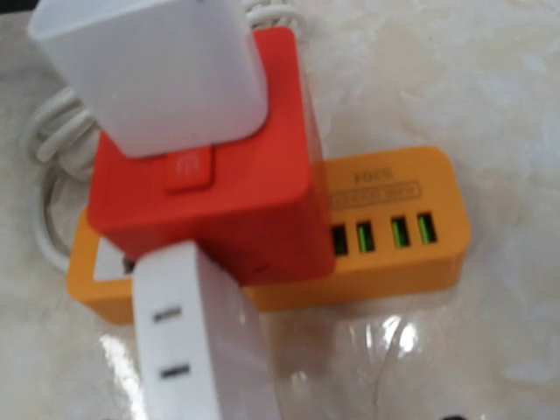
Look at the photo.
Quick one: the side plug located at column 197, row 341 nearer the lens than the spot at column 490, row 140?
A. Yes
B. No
A
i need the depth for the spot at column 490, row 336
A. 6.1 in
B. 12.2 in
A
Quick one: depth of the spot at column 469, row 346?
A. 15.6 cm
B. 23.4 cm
A
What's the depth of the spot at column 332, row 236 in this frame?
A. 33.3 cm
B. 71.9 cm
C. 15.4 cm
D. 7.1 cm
C
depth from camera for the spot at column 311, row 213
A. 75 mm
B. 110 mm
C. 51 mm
B
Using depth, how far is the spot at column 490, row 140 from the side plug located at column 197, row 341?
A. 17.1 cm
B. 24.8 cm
A
